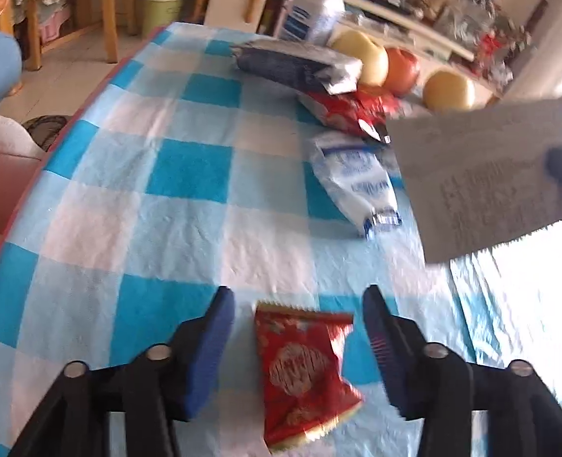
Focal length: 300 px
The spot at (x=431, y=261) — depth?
about 5.2 inches
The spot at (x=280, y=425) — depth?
about 3.8 inches
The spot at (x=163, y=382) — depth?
about 2.5 inches
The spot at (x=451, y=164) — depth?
about 4.9 inches
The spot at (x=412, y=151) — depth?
about 5.2 inches
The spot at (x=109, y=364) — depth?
about 4.7 inches
